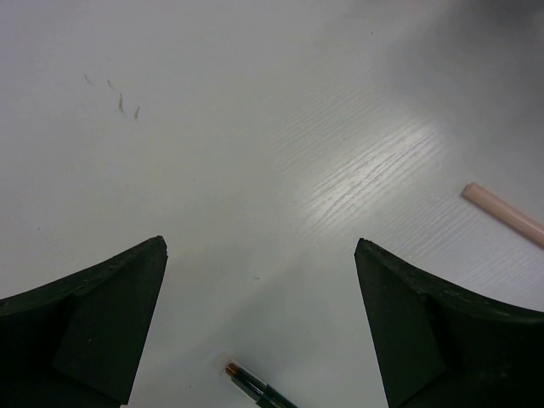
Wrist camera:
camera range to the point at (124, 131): 294 millimeters
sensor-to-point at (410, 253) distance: 278 millimeters
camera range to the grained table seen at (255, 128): 291 millimeters
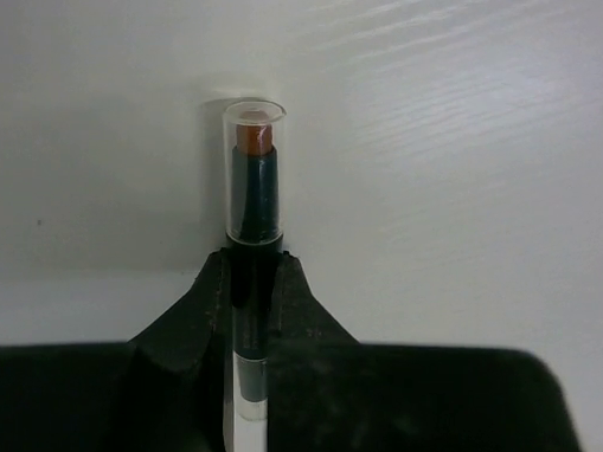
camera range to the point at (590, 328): 202 millimeters
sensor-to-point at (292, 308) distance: 98 millimeters
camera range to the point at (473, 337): 194 millimeters
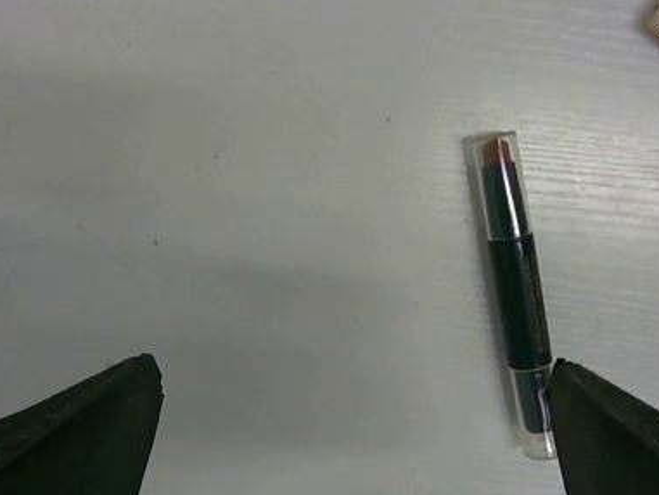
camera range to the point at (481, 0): 238 millimeters
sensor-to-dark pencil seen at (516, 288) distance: 237 millimeters
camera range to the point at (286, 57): 242 millimeters
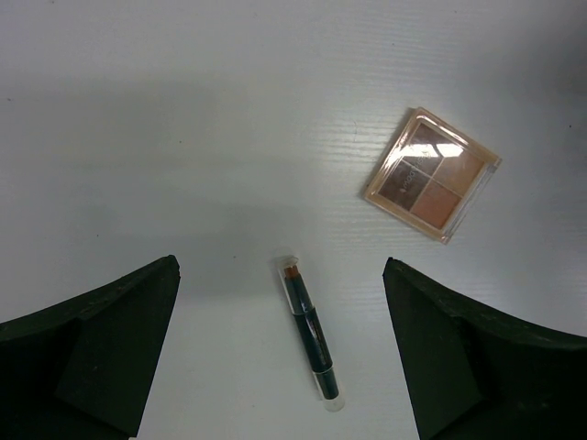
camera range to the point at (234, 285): 254 millimeters
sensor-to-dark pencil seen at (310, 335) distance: 252 millimeters
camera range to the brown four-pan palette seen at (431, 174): 239 millimeters
